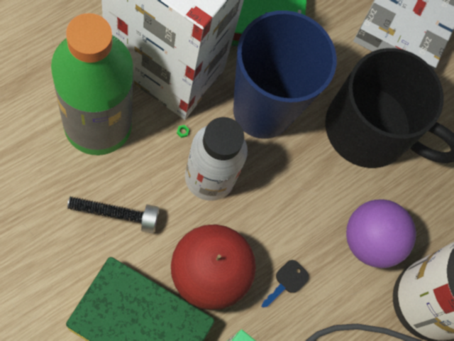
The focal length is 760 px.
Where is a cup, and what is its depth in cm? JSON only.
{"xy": [281, 70], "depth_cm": 66.3}
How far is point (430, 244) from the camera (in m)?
0.67
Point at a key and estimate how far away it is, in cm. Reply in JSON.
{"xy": [288, 280], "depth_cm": 63.7}
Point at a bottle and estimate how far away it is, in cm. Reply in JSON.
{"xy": [93, 86], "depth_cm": 53.4}
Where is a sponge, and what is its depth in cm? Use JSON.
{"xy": [135, 310], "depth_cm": 59.0}
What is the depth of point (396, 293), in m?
0.64
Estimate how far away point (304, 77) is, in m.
0.64
